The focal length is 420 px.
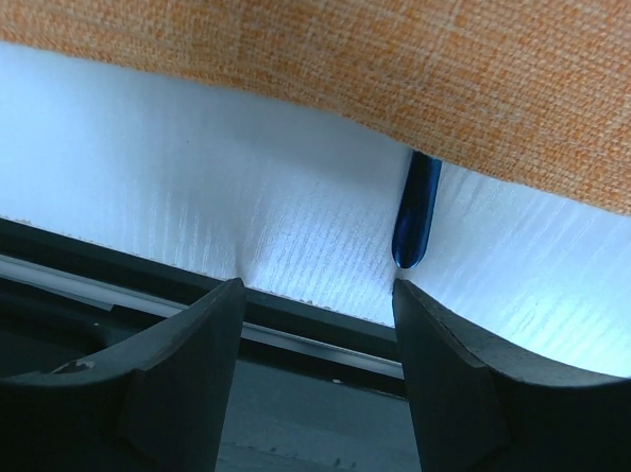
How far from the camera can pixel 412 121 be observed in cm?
10.0

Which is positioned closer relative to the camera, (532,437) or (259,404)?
(532,437)

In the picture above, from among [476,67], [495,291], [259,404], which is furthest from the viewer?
[259,404]

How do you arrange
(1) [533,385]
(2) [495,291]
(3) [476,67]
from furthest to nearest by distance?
(2) [495,291] → (3) [476,67] → (1) [533,385]

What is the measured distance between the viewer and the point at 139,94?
0.385 feet

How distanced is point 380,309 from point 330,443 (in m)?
0.090

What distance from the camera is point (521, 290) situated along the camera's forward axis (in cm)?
13.5

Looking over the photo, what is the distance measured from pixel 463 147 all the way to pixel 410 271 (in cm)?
5.0

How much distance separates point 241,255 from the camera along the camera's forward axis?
0.145m

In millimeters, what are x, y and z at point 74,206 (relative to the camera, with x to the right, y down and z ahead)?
(-83, -10, 144)

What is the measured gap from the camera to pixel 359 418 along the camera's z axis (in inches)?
7.26

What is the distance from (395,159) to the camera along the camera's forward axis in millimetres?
116

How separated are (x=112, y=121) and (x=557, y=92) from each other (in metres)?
0.119

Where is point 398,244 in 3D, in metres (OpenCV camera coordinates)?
(0.026, 0.003, 0.131)

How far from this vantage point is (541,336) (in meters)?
0.146

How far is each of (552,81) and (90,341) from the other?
7.51 inches

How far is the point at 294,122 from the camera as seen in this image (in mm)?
115

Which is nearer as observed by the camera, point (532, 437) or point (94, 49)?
point (532, 437)

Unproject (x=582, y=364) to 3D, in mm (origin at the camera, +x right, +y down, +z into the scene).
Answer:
(99, 47, 150)

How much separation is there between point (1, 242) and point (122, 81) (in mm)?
90

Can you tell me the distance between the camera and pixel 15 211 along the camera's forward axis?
0.149 metres

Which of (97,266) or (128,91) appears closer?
(128,91)

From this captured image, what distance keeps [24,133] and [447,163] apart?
5.08 inches
